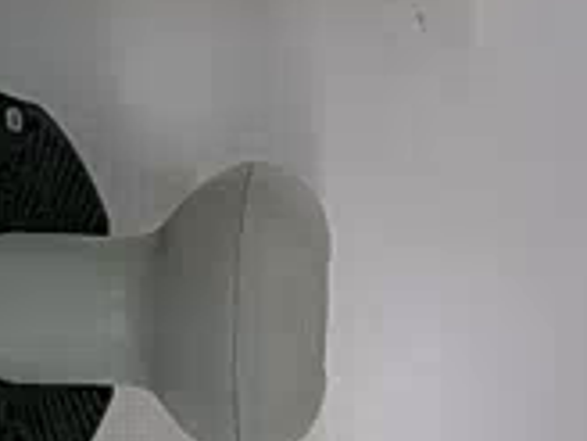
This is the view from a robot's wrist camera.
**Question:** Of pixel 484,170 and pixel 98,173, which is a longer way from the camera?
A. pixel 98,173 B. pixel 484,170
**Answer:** B

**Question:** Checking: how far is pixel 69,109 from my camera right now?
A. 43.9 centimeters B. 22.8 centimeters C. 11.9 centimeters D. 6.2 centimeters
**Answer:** B

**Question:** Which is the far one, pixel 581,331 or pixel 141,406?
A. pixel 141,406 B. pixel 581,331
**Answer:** B

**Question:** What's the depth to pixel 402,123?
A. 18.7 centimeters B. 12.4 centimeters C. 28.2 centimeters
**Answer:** C

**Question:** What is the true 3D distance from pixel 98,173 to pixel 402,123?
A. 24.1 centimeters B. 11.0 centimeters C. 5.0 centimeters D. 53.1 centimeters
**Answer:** B

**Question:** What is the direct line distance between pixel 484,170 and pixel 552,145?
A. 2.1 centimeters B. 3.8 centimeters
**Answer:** B

